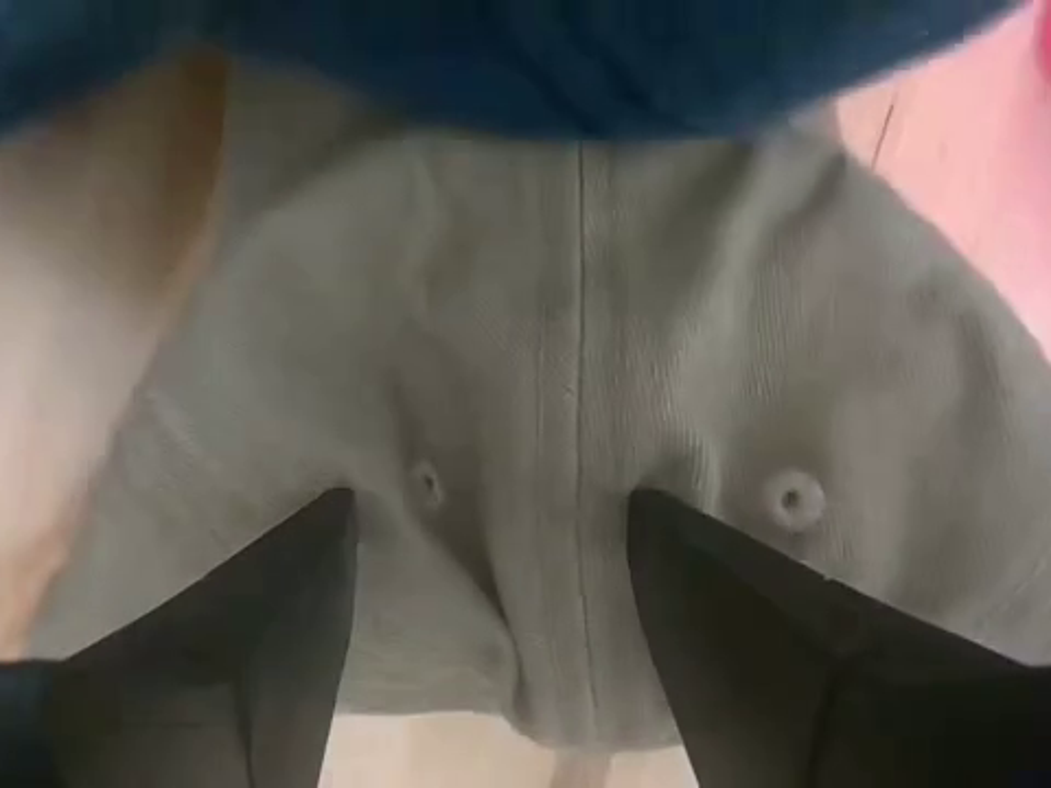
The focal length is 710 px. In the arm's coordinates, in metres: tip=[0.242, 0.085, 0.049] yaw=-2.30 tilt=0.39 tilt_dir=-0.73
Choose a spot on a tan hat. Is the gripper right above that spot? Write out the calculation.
Tan hat: at (614, 416)
Spot straight below the gripper: (488, 503)
Error right in the image ≈ 0.021 m
Error up in the image ≈ 0.016 m
Image right, in the arm's axes = (cos(yaw), sin(yaw)) = (cos(-2.30), sin(-2.30)) = (-0.666, -0.746)
Image up, in the arm's axes = (-sin(yaw), cos(yaw)) = (0.746, -0.666)
Move = error right × image right + error up × image up = 0.021 × (-0.666, -0.746) + 0.016 × (0.746, -0.666) = (-0.002, -0.026) m
New position = tip + move = (0.242, 0.085) + (-0.002, -0.026) = (0.240, 0.059) m
Distance to move = √((-0.002)² + (-0.026)²) = 0.026 m
Lined up (within 0.02 m)? 0.026 ≥ 0.02, so no
